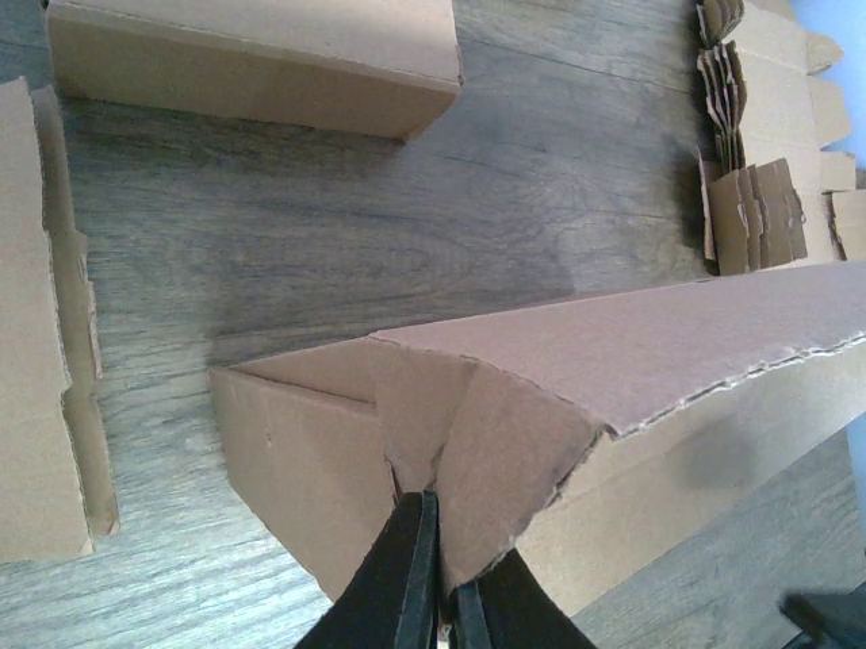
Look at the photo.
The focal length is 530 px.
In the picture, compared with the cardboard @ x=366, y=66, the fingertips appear lower.
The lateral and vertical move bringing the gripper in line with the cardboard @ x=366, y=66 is 35 mm to the left and 79 mm up.
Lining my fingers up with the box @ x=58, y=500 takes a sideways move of 135 mm to the left.
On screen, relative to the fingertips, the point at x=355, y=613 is lower.
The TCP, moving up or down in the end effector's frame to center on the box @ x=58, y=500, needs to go 62 mm down.
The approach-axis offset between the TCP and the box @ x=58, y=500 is 71 mm.
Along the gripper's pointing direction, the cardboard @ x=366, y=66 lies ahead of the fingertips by 208 mm.
